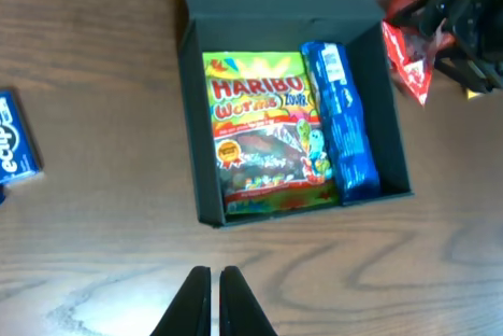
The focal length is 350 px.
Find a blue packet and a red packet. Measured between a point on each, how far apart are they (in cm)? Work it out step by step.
Blue packet: pixel (357, 180), depth ≈ 35.0 cm
Red packet: pixel (412, 51), depth ≈ 39.7 cm
Difference in the image plane ≈ 16.7 cm
Depth difference = 39.7 - 35.0 = 4.7 cm
Straight-line distance = √(difference in the image plane² + depth difference²) = √(16.7² + 4.7²) = 17.3 cm
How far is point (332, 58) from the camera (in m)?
0.367
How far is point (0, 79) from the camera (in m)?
0.330
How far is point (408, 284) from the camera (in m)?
0.416
